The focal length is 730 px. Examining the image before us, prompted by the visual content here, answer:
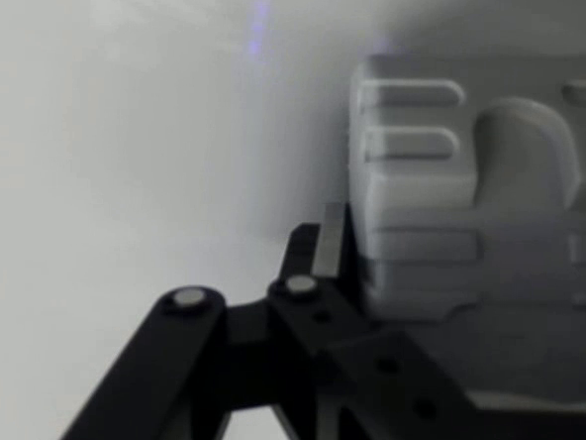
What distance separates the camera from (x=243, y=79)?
0.178m

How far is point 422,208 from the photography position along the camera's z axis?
13.1 centimetres

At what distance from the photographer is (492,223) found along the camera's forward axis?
0.431ft

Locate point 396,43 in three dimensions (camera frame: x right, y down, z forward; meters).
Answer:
(0.025, -0.043, 0.175)

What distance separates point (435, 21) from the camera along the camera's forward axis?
17.3 centimetres

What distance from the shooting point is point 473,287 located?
12.9 centimetres

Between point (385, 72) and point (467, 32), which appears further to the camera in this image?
point (467, 32)

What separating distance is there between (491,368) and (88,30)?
11.9 cm

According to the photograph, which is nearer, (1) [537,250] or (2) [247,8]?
(1) [537,250]

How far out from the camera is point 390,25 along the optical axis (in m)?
0.173

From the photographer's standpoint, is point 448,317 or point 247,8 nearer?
point 448,317

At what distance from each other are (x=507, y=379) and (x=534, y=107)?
0.050m

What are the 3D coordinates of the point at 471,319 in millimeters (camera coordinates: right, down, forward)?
(32, 18, 129)

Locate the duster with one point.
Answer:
(517, 221)

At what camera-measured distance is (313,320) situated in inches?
4.80

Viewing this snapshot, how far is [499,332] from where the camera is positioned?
0.421 ft

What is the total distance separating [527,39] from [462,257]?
0.074 meters

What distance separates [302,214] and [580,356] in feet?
0.275
